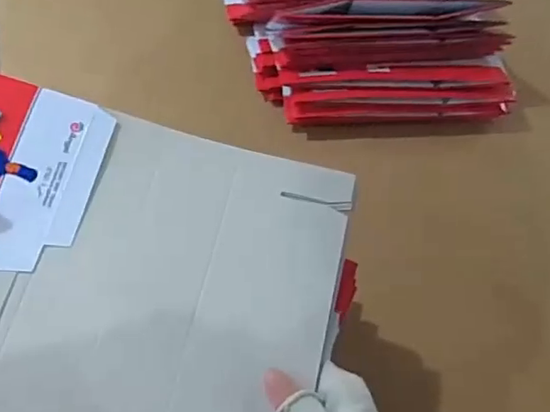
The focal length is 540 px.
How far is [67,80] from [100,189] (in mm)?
876

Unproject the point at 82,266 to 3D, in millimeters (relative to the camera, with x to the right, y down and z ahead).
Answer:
(-135, 43, 368)

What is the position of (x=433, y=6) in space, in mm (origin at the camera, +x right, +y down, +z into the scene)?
(234, -300, 849)

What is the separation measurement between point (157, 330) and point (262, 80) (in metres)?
0.607

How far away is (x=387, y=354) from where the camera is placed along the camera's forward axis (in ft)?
2.326

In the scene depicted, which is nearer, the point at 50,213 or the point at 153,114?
the point at 50,213

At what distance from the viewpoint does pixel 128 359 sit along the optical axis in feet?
1.150

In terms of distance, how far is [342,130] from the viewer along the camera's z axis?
88.4cm

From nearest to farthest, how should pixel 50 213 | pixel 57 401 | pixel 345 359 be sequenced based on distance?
pixel 57 401, pixel 50 213, pixel 345 359

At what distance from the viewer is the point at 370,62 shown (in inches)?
34.19

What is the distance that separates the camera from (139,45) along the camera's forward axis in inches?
45.72

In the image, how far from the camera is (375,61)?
0.869 meters

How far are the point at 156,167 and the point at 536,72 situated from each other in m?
0.957

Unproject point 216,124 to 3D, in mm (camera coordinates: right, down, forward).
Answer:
(-128, -171, 1144)

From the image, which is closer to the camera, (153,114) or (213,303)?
(213,303)

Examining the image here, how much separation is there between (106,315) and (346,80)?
2.027 feet

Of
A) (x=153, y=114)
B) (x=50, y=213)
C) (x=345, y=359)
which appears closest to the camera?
(x=50, y=213)

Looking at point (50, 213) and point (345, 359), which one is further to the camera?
point (345, 359)

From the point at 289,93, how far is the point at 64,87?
0.571 meters

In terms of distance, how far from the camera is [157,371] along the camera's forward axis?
349mm

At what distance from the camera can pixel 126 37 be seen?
1.159 meters

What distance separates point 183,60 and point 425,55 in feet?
1.714

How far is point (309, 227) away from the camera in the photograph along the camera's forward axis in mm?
398
